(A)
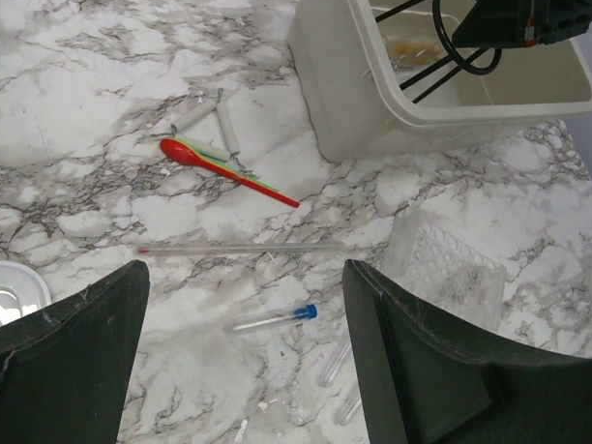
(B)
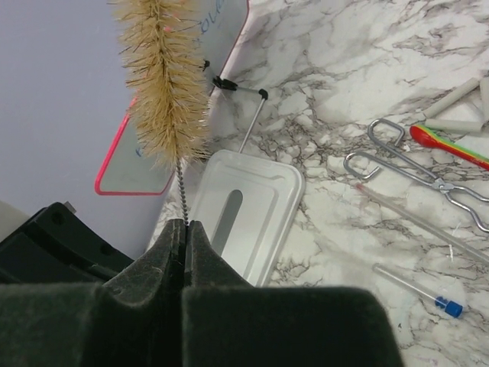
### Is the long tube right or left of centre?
Right.

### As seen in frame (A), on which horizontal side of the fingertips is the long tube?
Left.

